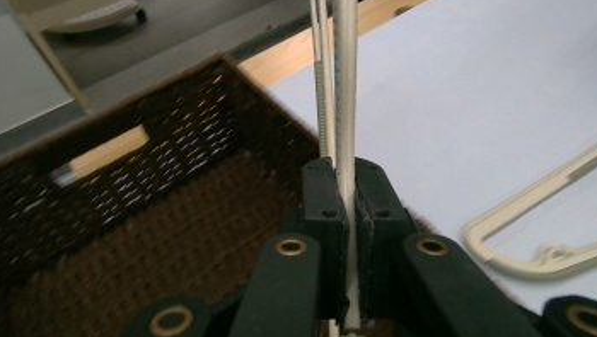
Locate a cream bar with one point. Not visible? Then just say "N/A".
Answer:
(x=345, y=82)
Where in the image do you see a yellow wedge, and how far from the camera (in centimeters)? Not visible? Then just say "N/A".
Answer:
N/A
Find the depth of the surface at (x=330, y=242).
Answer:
Its depth is about 8.0 cm.
